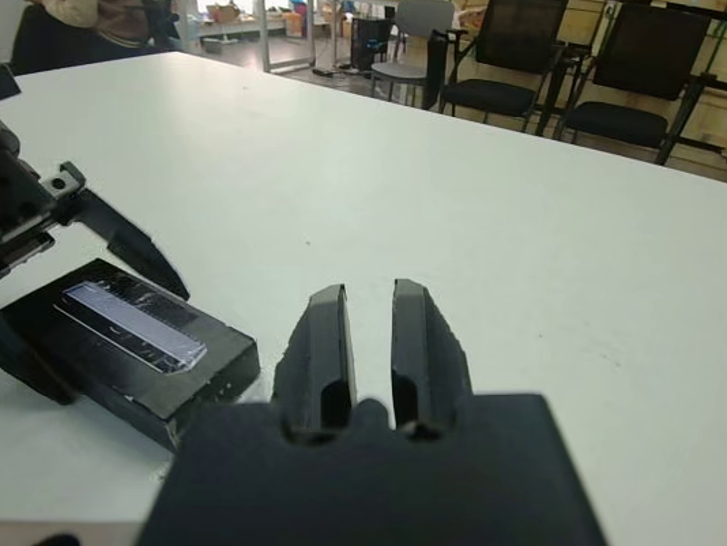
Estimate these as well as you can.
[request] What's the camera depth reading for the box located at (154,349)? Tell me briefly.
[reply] 19.1 cm, roughly.
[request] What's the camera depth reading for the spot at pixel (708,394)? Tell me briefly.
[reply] 21.2 cm, roughly.
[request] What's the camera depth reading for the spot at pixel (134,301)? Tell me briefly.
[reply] 21.6 cm, roughly.
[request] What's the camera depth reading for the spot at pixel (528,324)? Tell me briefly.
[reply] 25.2 cm, roughly.
